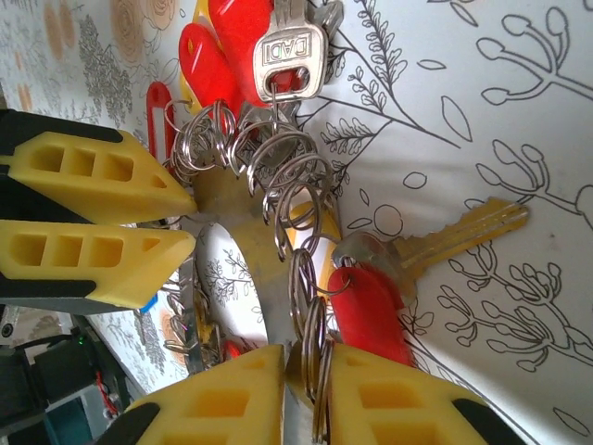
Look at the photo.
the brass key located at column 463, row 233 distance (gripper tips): 50 mm
